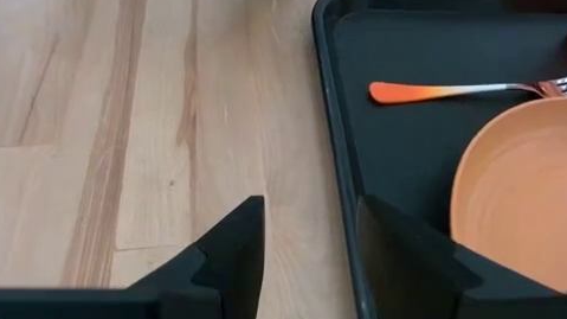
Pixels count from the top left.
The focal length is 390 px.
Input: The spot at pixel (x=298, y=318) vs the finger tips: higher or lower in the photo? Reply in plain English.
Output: In the photo, the spot at pixel (x=298, y=318) appears lower than the finger tips.
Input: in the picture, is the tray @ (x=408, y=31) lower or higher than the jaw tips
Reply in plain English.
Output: The tray @ (x=408, y=31) is higher in the picture.
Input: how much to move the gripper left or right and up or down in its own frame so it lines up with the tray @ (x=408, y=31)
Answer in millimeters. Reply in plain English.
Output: In the gripper's frame, pointing the fingers straight at the tray @ (x=408, y=31) calls for a shift of 111mm to the right and 30mm up.
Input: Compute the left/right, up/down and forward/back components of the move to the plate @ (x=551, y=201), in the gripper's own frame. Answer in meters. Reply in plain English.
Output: The hand-frame displacement from the fingertips to the plate @ (x=551, y=201) is 0.172m to the right, 0.068m down and 0.128m forward.
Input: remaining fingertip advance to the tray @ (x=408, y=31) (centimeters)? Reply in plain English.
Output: The along-axis distance from the fingertips to the tray @ (x=408, y=31) works out to 26.8cm.
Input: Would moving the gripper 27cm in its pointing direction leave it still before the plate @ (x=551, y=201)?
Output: No.
